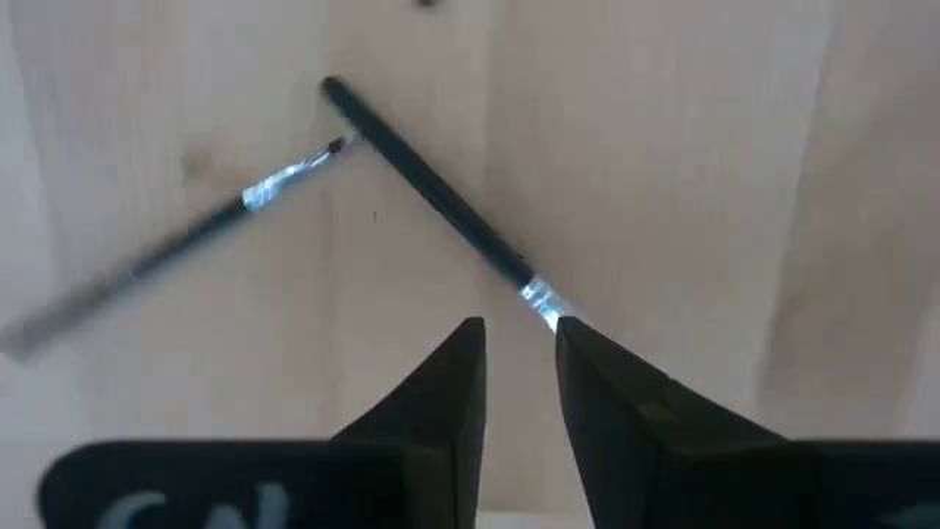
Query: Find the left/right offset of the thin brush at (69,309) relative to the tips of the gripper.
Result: left by 143 mm
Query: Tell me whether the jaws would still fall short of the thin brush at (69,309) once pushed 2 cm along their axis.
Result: yes
